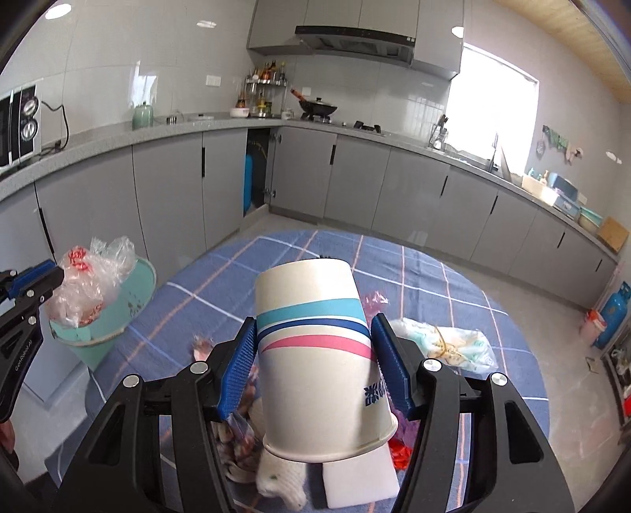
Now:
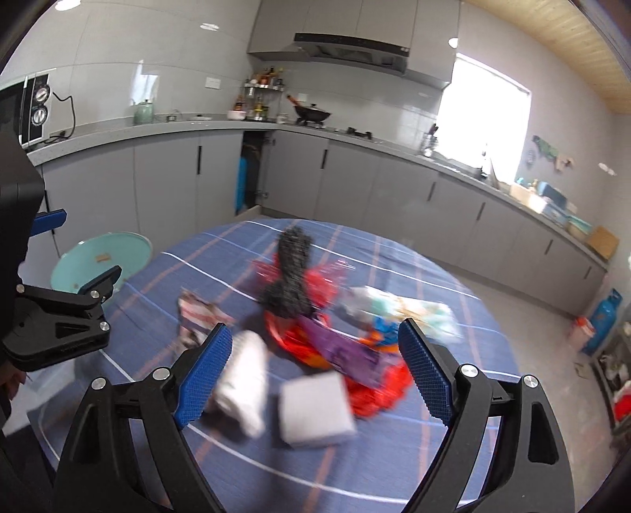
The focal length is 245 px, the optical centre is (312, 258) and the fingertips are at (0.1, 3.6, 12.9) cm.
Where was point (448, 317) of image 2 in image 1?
[486, 347]
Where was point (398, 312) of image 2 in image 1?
[436, 346]
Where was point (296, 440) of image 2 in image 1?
[340, 506]
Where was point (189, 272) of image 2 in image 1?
[199, 308]
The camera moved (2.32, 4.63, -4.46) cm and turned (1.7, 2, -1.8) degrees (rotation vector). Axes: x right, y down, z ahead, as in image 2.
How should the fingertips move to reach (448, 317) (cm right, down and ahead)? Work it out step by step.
Match in image 1: (486, 347)
Lens distortion: too large to triangulate
Depth by eye: about 27.9 cm
Right of the camera: about 18.0 cm
Down from the camera: about 7.7 cm
From the fingertips = (right, down, depth) - fingertips = (18.0, 7.7, 27.9) - (0.1, 3.6, 12.9) = (17.9, 4.1, 15.0) cm
Is that point where the fingertips would close? no
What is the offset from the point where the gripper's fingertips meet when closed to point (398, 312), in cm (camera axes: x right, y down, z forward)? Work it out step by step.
Match in image 1: (436, 346)
Lens distortion: too large to triangulate
Depth by eye: about 29.4 cm
Right of the camera: about 11.1 cm
Down from the camera: about 6.9 cm
From the fingertips = (right, down, depth) - fingertips = (11.1, 6.9, 29.4) - (0.1, 3.6, 12.9) = (11.0, 3.3, 16.5) cm
Is that point where the fingertips would close? no
